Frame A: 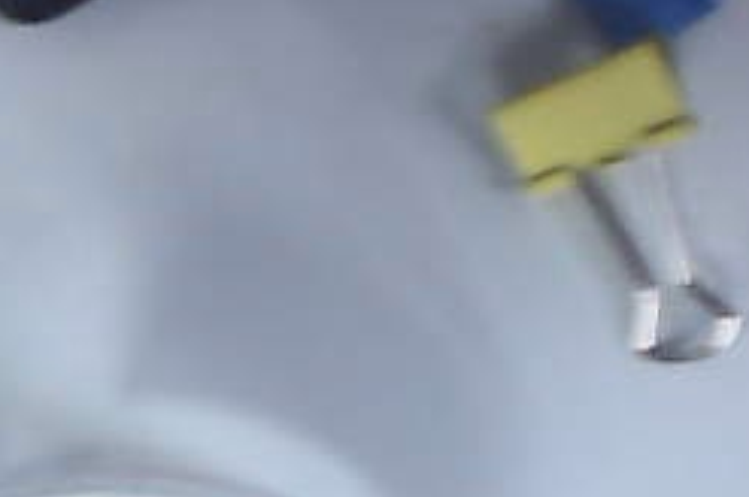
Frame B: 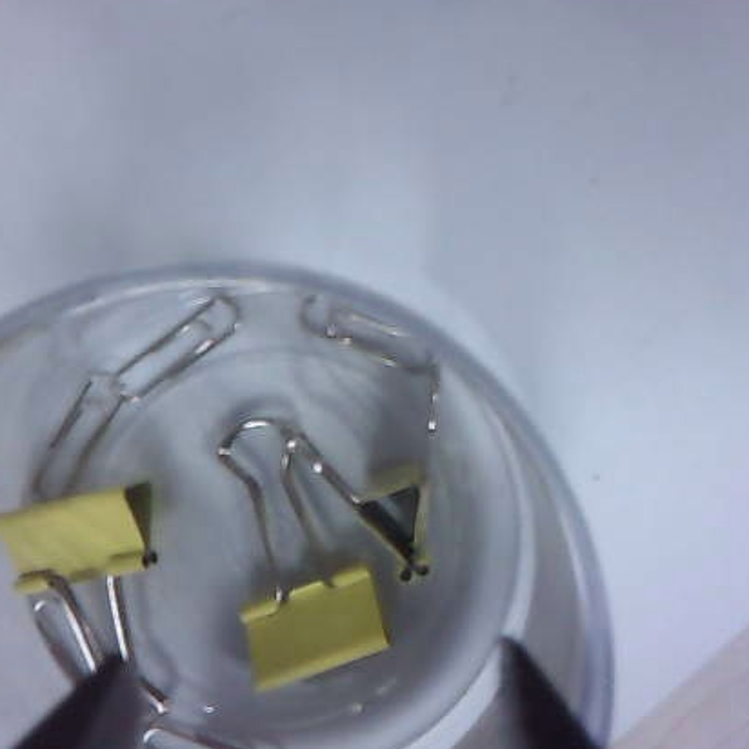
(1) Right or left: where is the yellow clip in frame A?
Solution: Right
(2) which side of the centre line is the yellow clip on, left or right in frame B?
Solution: Left
